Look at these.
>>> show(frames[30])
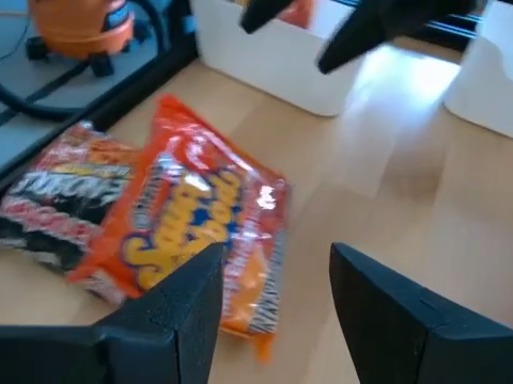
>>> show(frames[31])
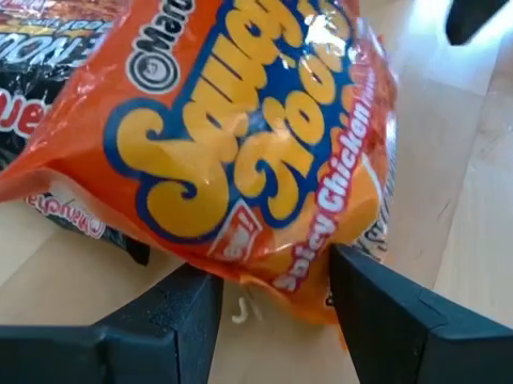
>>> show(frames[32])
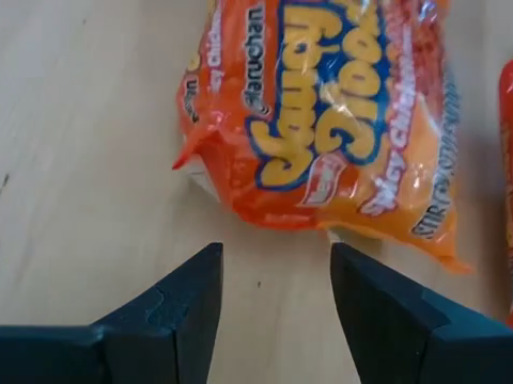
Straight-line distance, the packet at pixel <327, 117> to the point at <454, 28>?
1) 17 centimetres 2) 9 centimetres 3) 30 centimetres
1
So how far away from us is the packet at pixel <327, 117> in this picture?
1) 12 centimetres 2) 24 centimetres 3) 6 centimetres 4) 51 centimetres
1
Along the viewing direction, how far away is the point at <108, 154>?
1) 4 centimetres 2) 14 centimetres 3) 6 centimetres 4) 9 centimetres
2
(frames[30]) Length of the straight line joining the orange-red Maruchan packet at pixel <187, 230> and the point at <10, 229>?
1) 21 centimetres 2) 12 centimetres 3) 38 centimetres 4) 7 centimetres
2
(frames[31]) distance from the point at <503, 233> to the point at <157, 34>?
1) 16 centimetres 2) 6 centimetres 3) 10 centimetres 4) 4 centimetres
1
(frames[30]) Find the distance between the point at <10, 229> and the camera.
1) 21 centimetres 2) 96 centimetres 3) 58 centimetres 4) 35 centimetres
1
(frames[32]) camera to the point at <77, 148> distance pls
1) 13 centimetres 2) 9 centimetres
1
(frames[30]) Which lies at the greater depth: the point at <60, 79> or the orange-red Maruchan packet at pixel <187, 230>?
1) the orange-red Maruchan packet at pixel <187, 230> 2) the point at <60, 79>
2
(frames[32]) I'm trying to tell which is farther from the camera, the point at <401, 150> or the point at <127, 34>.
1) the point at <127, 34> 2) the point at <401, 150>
1
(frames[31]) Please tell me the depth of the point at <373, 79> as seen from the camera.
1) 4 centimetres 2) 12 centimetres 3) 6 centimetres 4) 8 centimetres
2
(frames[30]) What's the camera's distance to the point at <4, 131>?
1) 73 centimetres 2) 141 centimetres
2
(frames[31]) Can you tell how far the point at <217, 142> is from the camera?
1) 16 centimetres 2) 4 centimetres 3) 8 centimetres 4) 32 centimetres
3
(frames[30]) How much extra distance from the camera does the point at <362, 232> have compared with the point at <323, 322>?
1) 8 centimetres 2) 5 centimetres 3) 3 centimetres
2
